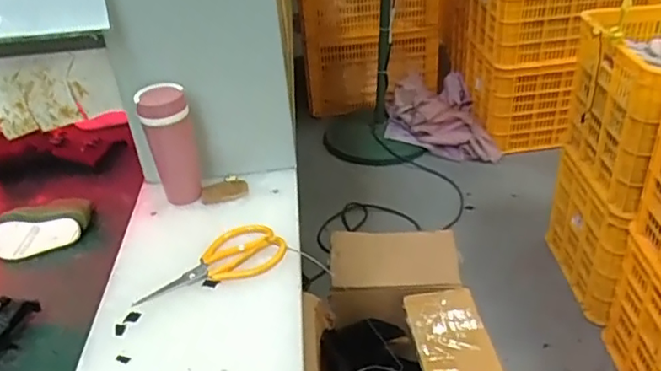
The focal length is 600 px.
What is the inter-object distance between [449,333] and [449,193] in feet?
3.541

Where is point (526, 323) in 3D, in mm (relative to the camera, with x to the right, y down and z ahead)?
(541, 380, 1667)

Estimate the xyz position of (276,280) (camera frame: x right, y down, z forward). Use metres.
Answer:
(-0.066, 0.116, 0.736)

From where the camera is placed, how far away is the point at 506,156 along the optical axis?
2496mm

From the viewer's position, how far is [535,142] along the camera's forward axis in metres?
2.553

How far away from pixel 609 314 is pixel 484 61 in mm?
1257

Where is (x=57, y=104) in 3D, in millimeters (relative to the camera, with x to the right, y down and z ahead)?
(-397, -117, 879)

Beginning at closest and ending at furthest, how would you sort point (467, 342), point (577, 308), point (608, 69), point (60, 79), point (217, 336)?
point (217, 336) → point (60, 79) → point (467, 342) → point (608, 69) → point (577, 308)

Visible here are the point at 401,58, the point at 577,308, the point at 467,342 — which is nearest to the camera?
the point at 467,342

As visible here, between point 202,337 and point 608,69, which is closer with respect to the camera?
point 202,337

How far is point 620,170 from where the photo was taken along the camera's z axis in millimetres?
1463

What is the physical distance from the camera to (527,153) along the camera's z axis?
99.93 inches

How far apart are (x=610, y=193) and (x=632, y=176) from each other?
0.252 ft

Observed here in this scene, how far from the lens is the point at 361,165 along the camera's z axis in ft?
8.146

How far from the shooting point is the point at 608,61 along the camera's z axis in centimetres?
148.7

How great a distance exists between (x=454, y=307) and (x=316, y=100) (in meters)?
1.664

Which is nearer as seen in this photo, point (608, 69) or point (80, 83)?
point (80, 83)

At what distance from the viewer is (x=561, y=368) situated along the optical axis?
1.554m

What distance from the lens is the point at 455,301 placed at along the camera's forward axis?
134.5 centimetres

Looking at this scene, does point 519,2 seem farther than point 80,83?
Yes

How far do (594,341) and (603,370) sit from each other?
8.4cm

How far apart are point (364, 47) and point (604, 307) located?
1629mm

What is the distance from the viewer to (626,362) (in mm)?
1534
